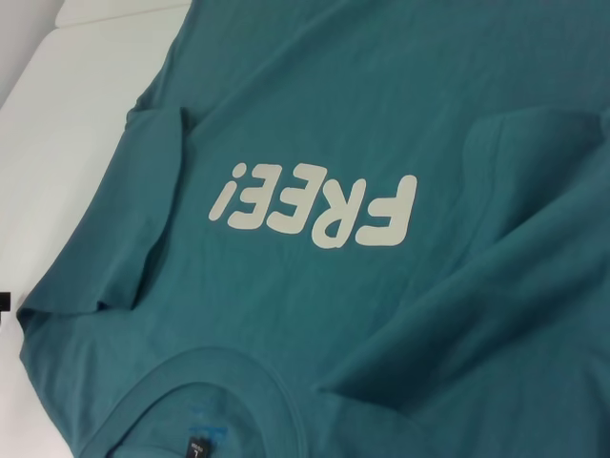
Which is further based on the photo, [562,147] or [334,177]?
[334,177]

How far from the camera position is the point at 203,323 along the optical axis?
40.8 cm

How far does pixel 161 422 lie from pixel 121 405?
0.046 m

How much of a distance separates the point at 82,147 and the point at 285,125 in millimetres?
291

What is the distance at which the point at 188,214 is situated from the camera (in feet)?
1.546

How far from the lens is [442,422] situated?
11.22 inches

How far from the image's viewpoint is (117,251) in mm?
499

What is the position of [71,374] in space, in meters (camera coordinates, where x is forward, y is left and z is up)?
(0.468, 0.191, -0.115)

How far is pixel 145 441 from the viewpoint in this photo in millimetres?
391

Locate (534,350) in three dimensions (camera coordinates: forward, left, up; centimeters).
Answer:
(27.5, -10.5, -5.6)

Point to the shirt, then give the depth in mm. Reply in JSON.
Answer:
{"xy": [382, 94], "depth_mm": 406}

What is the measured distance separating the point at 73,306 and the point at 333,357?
270mm

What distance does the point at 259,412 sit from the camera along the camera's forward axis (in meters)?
0.348

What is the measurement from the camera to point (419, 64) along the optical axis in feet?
1.306

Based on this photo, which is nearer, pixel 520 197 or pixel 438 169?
pixel 520 197

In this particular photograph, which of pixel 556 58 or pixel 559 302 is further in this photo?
pixel 556 58

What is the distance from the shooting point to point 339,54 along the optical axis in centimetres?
45.1

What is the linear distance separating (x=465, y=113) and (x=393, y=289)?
0.119 m
